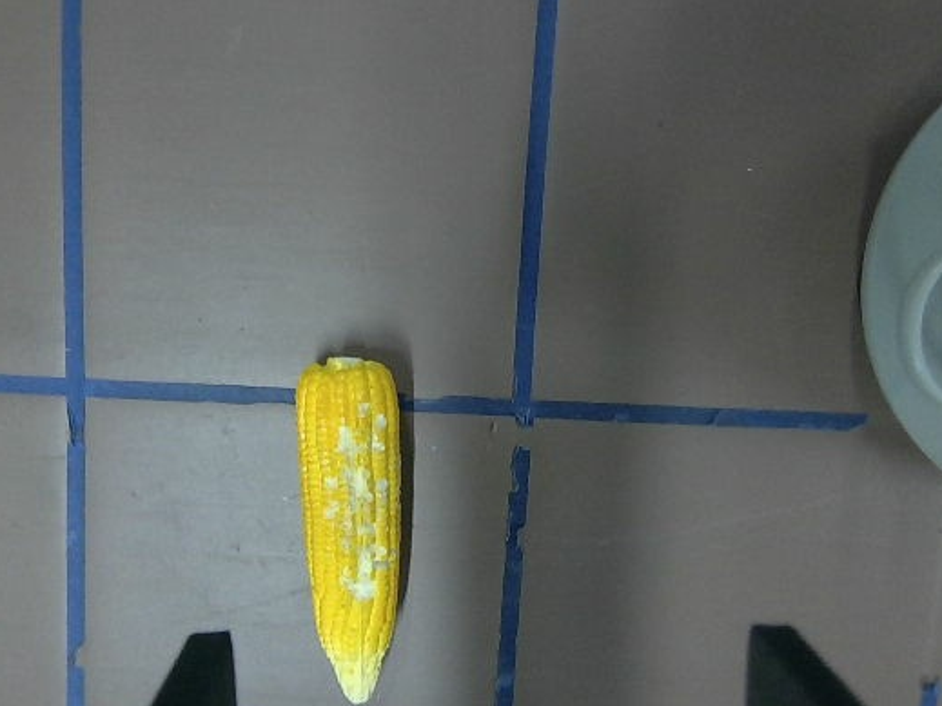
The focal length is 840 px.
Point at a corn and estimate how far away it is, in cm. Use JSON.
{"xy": [347, 398], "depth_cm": 40.2}
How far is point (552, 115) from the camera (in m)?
0.427
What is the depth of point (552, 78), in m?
0.424
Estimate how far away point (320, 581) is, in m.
0.420
